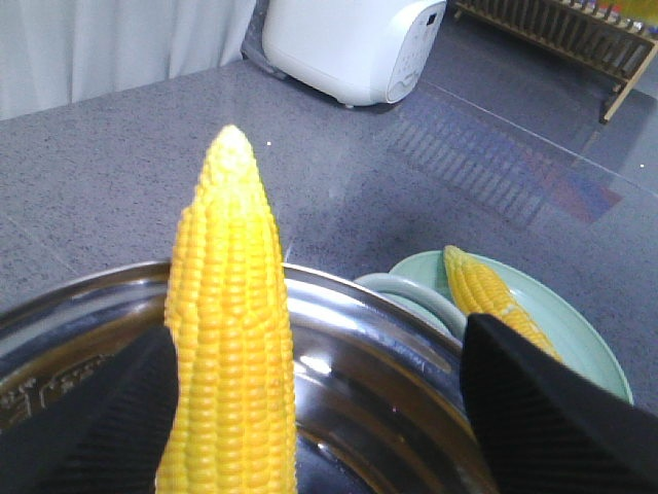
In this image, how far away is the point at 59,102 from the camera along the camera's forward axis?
52.4 cm

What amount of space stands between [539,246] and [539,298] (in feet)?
0.411

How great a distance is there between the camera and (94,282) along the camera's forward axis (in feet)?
0.611

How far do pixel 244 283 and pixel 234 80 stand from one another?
562 millimetres

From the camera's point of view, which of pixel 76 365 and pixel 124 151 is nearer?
pixel 76 365

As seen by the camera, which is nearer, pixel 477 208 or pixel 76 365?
pixel 76 365

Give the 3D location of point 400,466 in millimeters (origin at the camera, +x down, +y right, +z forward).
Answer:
(102, 35, 217)

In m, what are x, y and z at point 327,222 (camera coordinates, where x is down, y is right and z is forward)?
(-0.001, 0.009, 0.489)

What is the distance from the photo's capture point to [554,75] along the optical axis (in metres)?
1.119

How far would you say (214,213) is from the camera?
0.171m

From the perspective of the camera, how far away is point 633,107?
3.544 feet

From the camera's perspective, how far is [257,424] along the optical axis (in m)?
0.151

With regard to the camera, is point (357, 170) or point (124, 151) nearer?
point (124, 151)

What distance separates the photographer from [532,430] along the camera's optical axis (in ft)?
0.288

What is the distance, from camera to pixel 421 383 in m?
0.207

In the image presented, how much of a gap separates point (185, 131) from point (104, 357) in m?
0.399

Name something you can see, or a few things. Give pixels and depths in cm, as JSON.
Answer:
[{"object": "wooden rack", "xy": [576, 35], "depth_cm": 109.7}, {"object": "white appliance", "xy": [351, 46], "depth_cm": 63.3}, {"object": "cob", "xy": [231, 339], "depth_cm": 15.6}]

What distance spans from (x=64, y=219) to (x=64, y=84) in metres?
0.190
